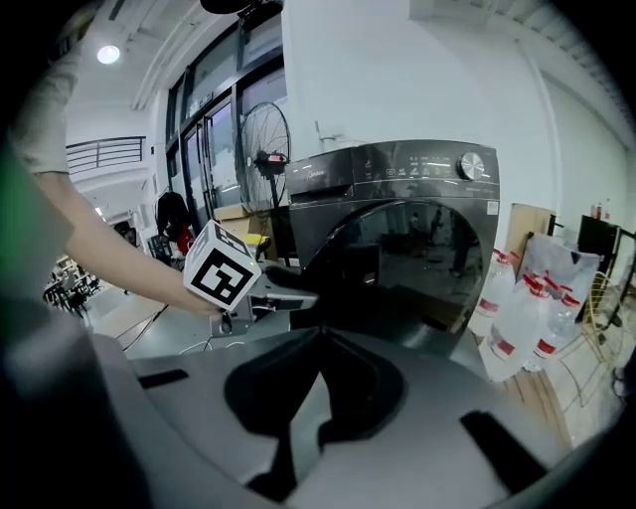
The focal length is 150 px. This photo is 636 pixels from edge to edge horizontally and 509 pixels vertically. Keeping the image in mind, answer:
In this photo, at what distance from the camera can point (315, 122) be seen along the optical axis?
3.100 ft

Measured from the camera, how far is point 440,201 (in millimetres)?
286

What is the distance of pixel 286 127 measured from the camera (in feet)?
3.460

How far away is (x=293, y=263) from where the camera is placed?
1.842m

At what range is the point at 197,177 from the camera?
6.681 ft

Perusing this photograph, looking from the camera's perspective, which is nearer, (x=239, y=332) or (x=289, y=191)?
(x=239, y=332)

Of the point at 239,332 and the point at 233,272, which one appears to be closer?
the point at 233,272

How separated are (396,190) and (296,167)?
0.915ft

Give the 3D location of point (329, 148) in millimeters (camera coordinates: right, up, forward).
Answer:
(67, 802, 1003)

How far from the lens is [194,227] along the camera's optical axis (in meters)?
2.430

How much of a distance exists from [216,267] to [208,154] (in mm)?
2821

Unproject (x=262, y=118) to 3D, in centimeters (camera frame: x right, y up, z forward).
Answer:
(-68.6, 160.8, 135.6)

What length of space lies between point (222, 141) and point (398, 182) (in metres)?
2.567

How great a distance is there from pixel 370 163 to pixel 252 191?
181.1 cm

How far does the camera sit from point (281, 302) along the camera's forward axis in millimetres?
206

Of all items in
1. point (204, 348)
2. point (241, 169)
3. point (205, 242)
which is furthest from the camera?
point (241, 169)

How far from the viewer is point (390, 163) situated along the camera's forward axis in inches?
11.79

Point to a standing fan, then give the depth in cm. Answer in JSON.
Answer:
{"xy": [263, 145], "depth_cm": 133.1}
